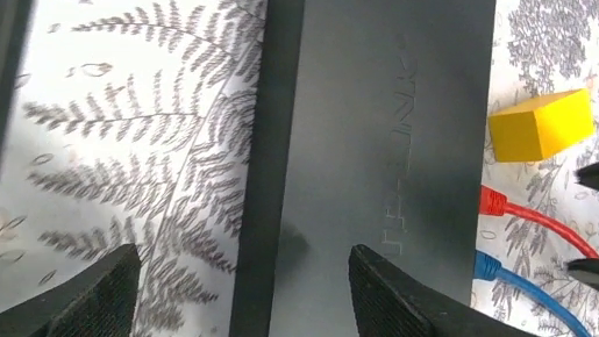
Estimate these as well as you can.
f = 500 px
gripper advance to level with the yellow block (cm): 9.2
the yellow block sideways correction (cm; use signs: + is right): +13.9
